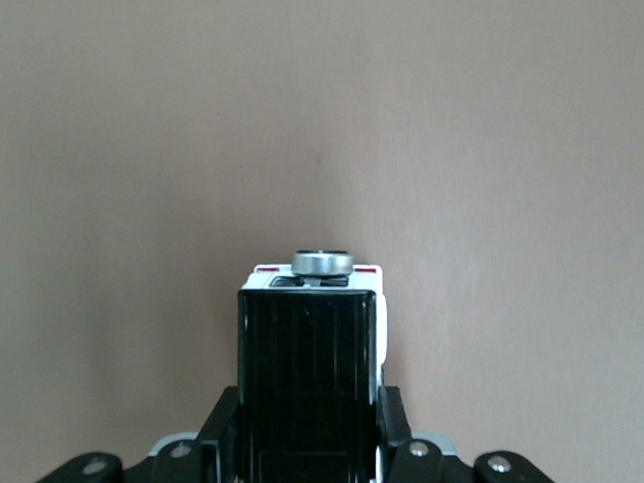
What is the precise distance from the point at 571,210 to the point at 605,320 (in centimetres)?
4.6

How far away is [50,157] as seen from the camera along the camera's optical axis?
0.185 meters

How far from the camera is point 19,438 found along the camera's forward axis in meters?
0.184

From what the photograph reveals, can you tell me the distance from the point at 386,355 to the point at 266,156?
93 millimetres

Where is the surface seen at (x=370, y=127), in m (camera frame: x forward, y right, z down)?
(0.180, 0.020, -0.046)

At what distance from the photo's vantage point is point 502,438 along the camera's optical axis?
0.176 metres

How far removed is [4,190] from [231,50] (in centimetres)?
10.9

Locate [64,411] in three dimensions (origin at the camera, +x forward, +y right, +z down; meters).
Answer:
(0.184, -0.104, 0.069)

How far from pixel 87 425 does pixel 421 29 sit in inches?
8.27

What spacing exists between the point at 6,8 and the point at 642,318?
0.288m

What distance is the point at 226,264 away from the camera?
18.2 centimetres

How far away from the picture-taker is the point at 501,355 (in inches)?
6.96

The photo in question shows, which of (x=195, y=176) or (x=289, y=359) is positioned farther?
(x=195, y=176)

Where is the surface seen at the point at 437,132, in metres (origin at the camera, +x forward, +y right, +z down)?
(0.179, 0.047, -0.044)

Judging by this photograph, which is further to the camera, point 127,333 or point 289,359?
point 127,333

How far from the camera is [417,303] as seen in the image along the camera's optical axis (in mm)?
178

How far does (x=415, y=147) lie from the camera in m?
0.180

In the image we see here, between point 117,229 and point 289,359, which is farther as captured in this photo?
point 117,229

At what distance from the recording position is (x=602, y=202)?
17.6 centimetres

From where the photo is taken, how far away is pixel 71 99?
185mm

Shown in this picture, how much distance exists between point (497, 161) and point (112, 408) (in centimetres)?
18.5
